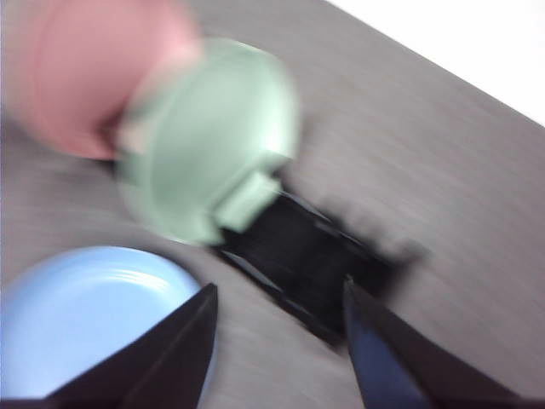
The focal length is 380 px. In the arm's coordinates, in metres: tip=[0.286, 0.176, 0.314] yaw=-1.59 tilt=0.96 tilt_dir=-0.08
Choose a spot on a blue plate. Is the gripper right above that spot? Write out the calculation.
Blue plate: pixel (74, 310)
Going straight down, the gripper lands at: (252, 403)
Error right in the picture ≈ -0.178 m
Error up in the picture ≈ 0.078 m
Picture right, in the arm's axes = (cos(yaw), sin(yaw)) = (cos(-1.59), sin(-1.59)) = (-0.019, -1.000)
Picture up, in the arm's axes = (-sin(yaw), cos(yaw)) = (1.000, -0.019)
Move = error right · picture right + error up · picture up = -0.178 · (-0.019, -1.000) + 0.078 · (1.000, -0.019) = (0.081, 0.177) m
New position = tip + move = (0.286, 0.176) + (0.081, 0.177) = (0.367, 0.353) m
Length of the move = √(0.081² + 0.177²) = 0.195 m
Lined up (within 0.02 m)? 0.195 ≥ 0.02, so no
